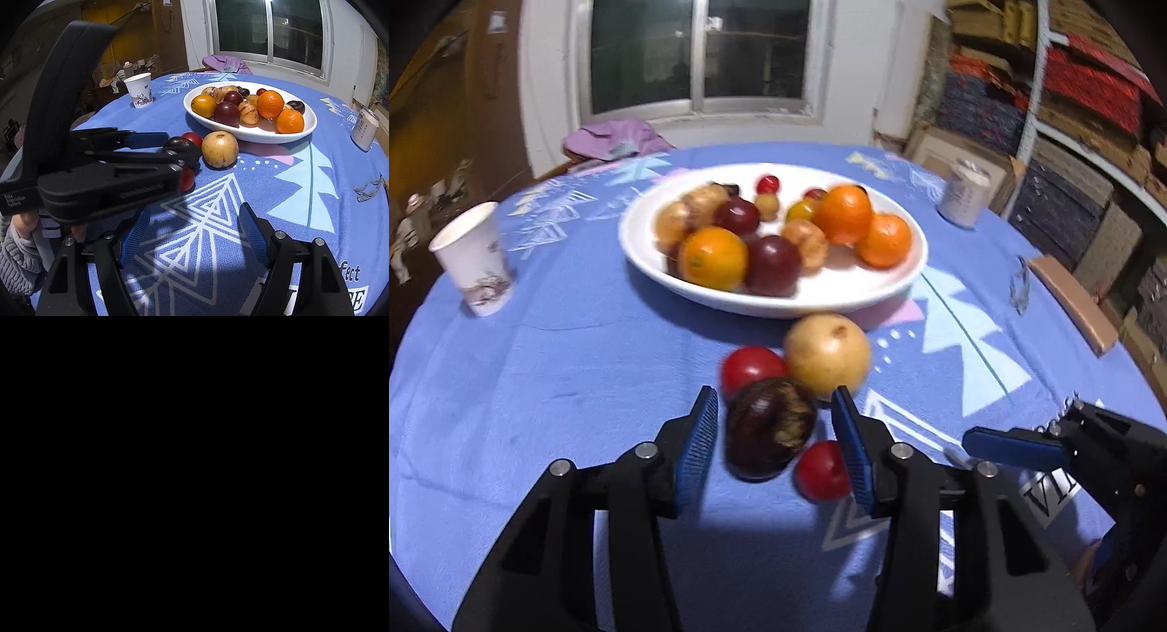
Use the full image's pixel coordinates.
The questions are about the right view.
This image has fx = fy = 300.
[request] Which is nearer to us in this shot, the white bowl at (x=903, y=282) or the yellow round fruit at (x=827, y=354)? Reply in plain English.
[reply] Between the yellow round fruit at (x=827, y=354) and the white bowl at (x=903, y=282), the nearer to the camera turns out to be the yellow round fruit.
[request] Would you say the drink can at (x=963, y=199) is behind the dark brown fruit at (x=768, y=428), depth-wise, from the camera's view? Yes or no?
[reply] Yes.
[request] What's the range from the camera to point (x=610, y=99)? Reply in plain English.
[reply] Relative to the camera, point (x=610, y=99) sits at a depth of 94.8 cm.
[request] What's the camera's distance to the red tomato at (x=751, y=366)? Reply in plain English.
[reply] From the viewpoint of this photo, the red tomato at (x=751, y=366) is 13.5 cm away.
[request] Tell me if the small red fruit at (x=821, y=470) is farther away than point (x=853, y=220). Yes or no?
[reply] No.
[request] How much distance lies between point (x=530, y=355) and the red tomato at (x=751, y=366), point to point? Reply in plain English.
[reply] The distance of point (x=530, y=355) from the red tomato at (x=751, y=366) is about 15.6 cm.
